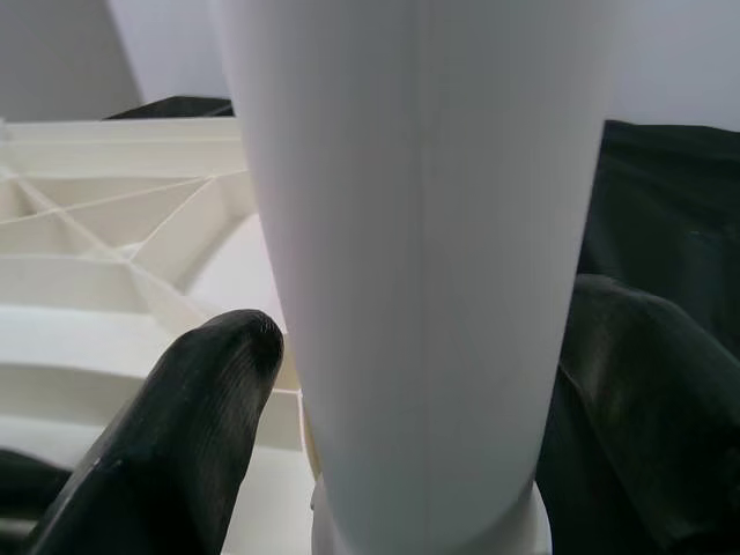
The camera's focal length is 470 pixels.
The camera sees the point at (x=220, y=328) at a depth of 0.08 m.
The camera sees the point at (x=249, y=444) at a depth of 0.07 m.
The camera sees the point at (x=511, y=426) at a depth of 0.06 m.
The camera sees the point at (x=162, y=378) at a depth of 0.07 m.
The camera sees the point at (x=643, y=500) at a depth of 0.07 m.
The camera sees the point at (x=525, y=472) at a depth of 0.07 m.
